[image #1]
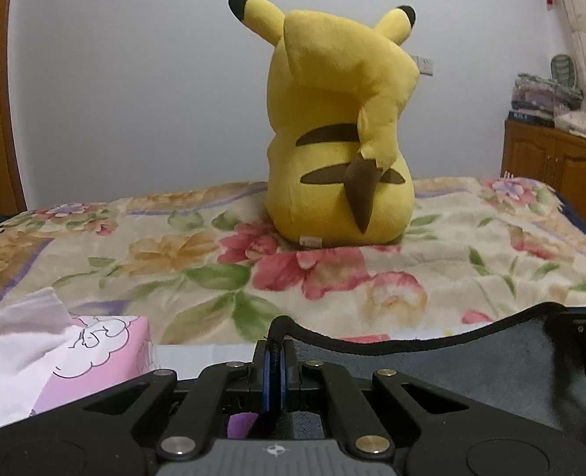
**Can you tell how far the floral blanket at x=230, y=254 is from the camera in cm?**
about 46.2 cm

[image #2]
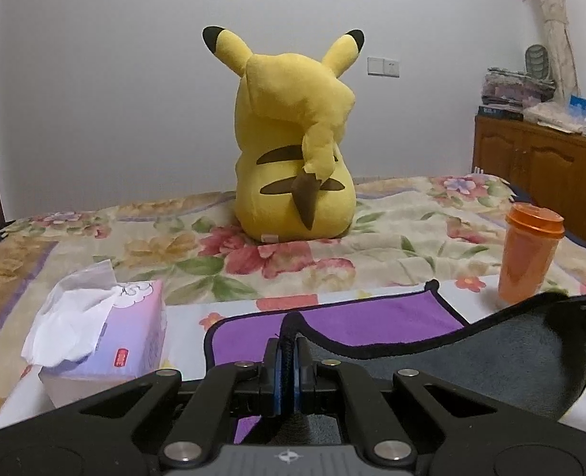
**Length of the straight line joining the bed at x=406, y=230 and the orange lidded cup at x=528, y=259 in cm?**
about 35.1 cm

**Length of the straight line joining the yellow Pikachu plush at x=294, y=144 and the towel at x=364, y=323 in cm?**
about 35.8 cm

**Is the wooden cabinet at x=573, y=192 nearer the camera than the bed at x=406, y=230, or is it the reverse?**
the bed

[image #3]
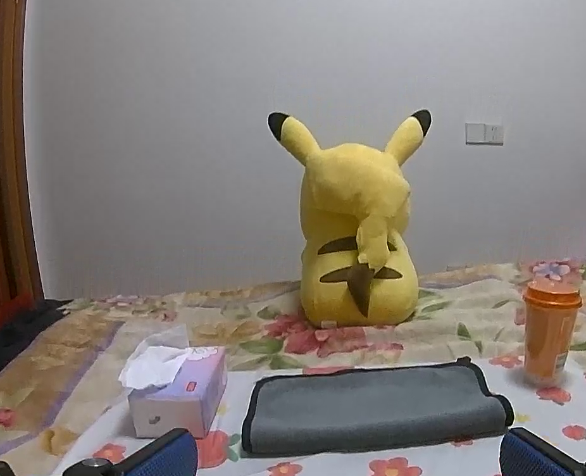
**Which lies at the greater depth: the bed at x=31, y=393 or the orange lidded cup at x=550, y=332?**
the bed

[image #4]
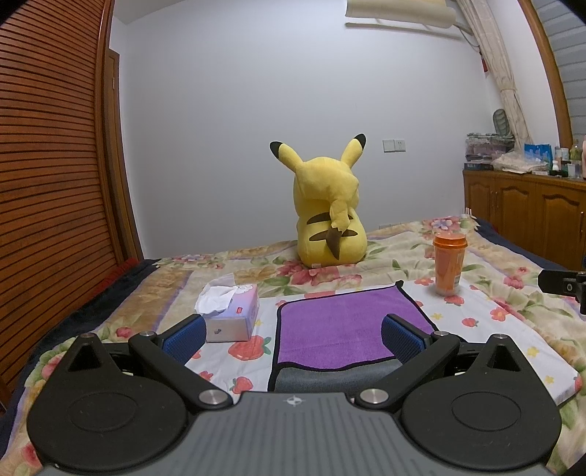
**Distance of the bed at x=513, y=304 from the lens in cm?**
about 47.7 cm

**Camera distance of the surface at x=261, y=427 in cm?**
about 5.0 cm

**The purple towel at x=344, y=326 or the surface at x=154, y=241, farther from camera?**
the surface at x=154, y=241

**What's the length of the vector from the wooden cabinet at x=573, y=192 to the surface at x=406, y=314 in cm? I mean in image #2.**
about 132.7 cm

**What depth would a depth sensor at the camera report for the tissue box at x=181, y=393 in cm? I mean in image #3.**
about 49.8 cm

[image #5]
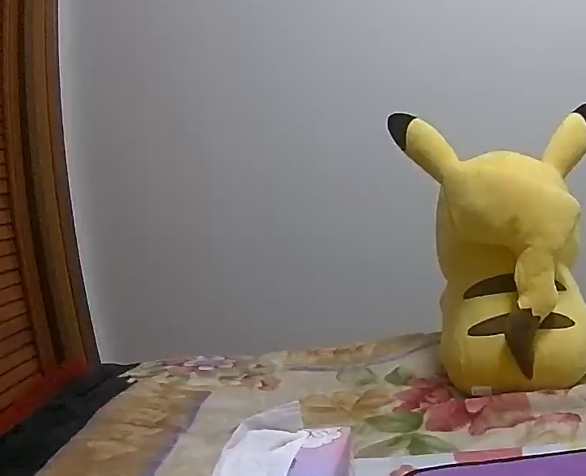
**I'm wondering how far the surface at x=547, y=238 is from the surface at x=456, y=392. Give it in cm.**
about 27.2 cm

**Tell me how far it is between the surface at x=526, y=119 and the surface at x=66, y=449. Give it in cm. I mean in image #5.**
about 156.3 cm

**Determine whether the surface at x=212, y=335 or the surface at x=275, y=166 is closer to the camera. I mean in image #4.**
the surface at x=212, y=335

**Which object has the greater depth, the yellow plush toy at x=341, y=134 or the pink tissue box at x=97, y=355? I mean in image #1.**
the yellow plush toy

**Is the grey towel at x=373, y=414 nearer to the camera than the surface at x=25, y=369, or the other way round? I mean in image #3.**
the grey towel at x=373, y=414

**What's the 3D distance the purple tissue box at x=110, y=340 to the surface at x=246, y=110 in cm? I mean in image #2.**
about 48.9 cm

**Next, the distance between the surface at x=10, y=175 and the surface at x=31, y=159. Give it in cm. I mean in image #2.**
about 15.5 cm

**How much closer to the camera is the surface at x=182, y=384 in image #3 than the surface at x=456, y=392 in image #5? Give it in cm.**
34.7 cm

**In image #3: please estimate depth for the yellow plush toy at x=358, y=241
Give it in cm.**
about 85.3 cm

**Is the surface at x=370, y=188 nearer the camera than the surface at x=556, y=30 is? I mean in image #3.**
yes

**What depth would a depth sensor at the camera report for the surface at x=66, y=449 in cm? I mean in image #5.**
about 74.5 cm

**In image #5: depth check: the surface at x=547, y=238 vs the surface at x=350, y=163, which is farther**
the surface at x=350, y=163

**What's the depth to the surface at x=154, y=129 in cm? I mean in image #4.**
about 164.2 cm

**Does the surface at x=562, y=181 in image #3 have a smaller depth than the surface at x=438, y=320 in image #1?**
no

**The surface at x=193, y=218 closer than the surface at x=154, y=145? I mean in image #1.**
yes

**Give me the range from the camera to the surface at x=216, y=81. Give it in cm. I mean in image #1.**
about 126.4 cm

